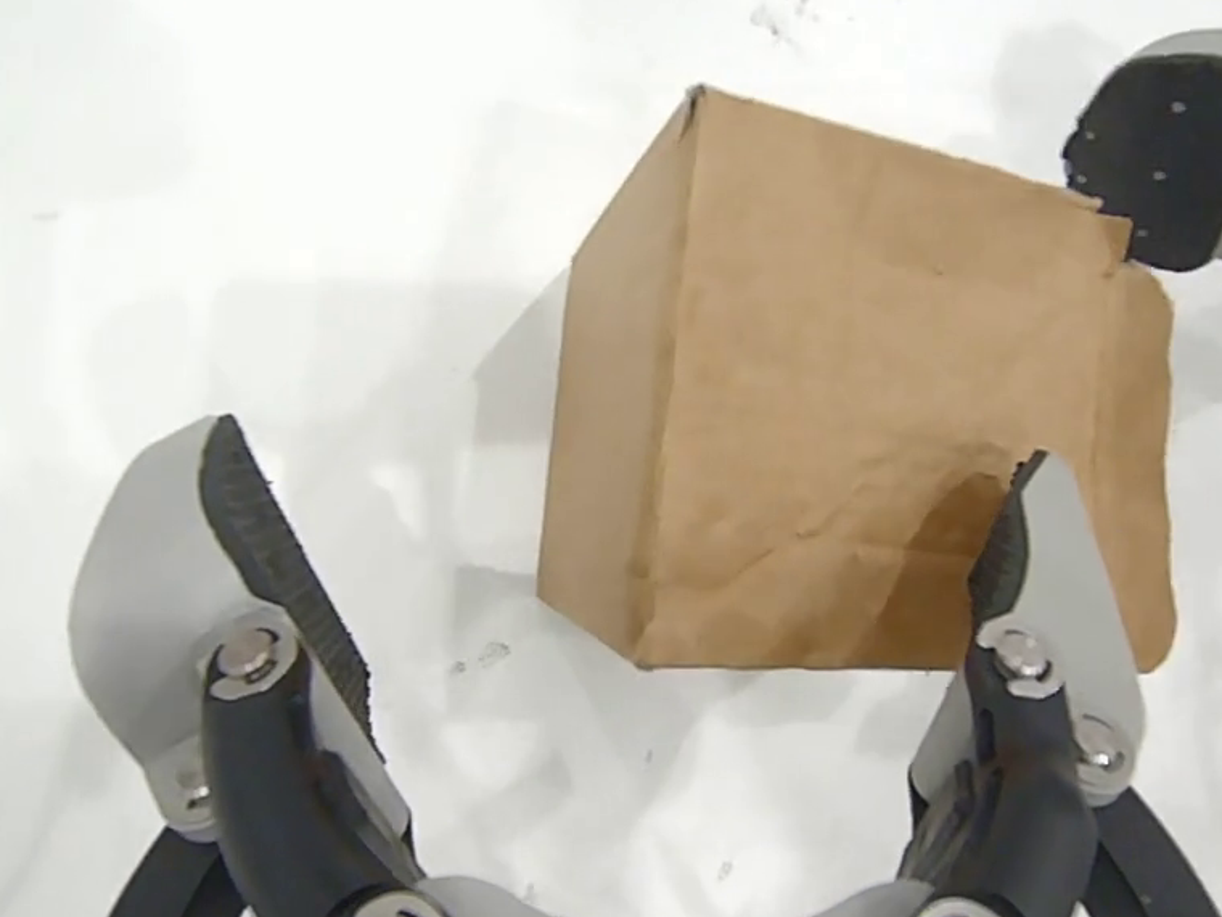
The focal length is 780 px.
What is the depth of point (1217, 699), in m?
0.235
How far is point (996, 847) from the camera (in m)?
0.066
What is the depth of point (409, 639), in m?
0.165
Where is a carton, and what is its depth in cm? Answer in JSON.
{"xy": [828, 338], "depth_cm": 11.3}
